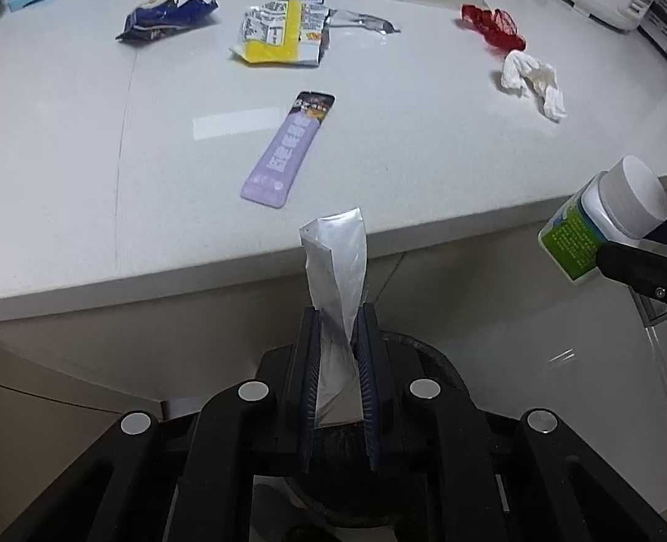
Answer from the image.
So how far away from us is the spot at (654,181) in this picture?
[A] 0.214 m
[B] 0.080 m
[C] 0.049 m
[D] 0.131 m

[D]

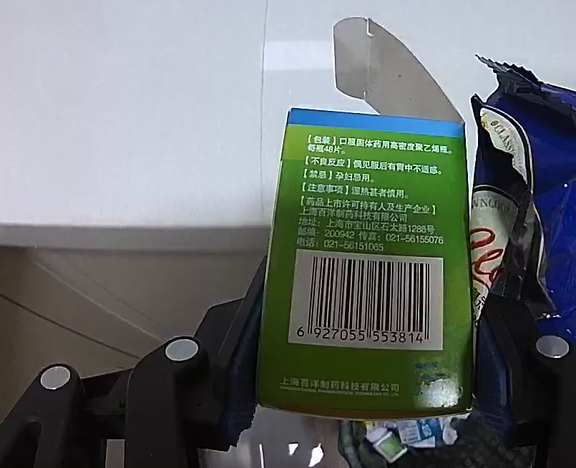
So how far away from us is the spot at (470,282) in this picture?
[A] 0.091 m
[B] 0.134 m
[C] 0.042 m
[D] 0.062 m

[A]

